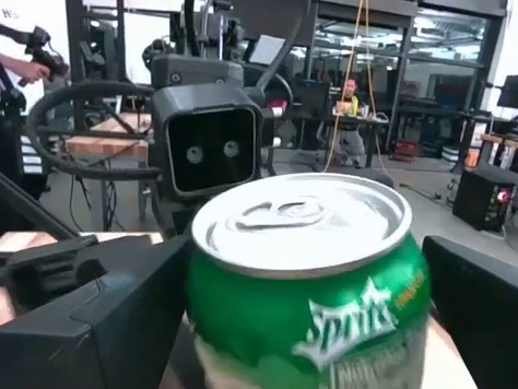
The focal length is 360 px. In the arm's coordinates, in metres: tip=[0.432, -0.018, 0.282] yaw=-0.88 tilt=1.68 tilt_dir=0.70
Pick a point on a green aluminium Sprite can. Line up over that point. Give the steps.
Green aluminium Sprite can: pixel (308, 290)
Spot straight below the gripper: (317, 254)
Offset right in the image: about -0.005 m
Offset up in the image: about -0.036 m
Image right, in the arm's axes = (cos(yaw), sin(yaw)) = (cos(-0.88), sin(-0.88)) = (0.637, -0.771)
Image up, in the arm's axes = (-sin(yaw), cos(yaw)) = (0.771, 0.637)
Move = offset right * image right + offset up * image up = -0.005 * (0.637, -0.771) + (-0.036) * (0.771, 0.637) = (-0.031, -0.019) m
Target = tip + move = (0.432, -0.018) + (-0.031, -0.019) = (0.401, -0.037) m
Distance to move = sqrt((-0.031)^2 + (-0.019)^2) = 0.036 m
Already lined up (within 0.02 m)? 0.036 >= 0.02, so no
